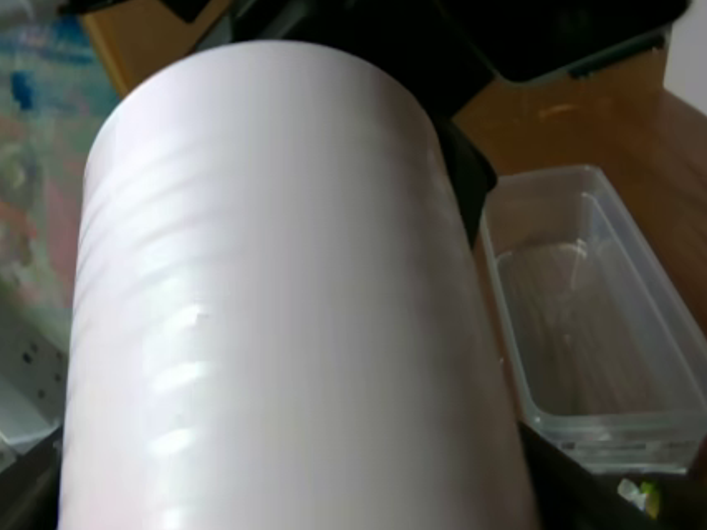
Please tell me the depth of pixel 591,520 as seen from the camera.
Answer:
Depth: 65 millimetres.
Please tell me the depth of pixel 353,77 as seen from the camera.
Answer:
Depth: 85 millimetres.
Please tell me the depth of pixel 70,106 as seen from the camera.
Answer:
Depth: 800 millimetres.
Please tell me the depth of pixel 174,10 as seen from the camera.
Answer:
Depth: 179 millimetres.
